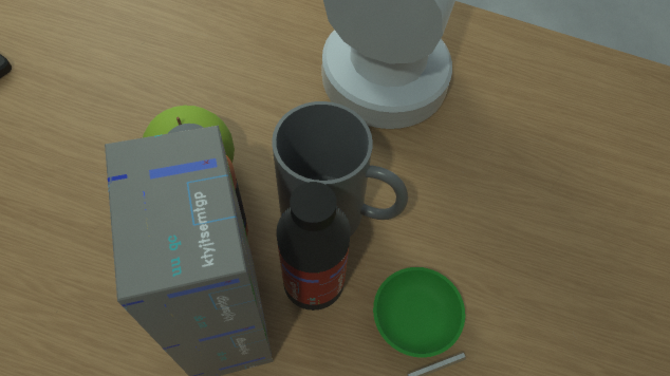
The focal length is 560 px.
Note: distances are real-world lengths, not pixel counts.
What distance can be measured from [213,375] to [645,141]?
19.15 inches

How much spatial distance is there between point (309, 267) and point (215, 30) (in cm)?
34.6

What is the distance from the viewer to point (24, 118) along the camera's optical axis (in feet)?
1.857

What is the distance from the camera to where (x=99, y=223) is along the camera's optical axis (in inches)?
20.22

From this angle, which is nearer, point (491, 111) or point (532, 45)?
point (491, 111)

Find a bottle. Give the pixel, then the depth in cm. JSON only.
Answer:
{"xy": [313, 246], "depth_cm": 38.1}

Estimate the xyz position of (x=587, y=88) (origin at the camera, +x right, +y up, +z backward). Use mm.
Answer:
(282, 112, -612)

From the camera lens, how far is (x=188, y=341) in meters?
0.356

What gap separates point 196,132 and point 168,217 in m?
0.054

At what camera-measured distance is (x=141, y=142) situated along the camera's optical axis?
321 mm

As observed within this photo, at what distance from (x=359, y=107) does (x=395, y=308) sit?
199 millimetres

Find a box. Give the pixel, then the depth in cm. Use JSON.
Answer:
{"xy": [185, 251], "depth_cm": 28.9}

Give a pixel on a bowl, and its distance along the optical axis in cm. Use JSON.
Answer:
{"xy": [419, 312], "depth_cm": 47.5}

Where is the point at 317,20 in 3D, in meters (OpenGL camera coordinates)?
(-0.019, 0.189, -0.646)

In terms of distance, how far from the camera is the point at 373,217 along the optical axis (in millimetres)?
493

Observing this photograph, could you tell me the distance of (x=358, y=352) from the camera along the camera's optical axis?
46.1 centimetres

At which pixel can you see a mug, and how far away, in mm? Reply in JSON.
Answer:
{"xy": [330, 155], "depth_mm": 508}

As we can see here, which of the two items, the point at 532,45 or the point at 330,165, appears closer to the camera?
the point at 330,165

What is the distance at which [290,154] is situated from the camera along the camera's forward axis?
0.484 m

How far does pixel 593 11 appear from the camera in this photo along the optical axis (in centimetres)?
175.7
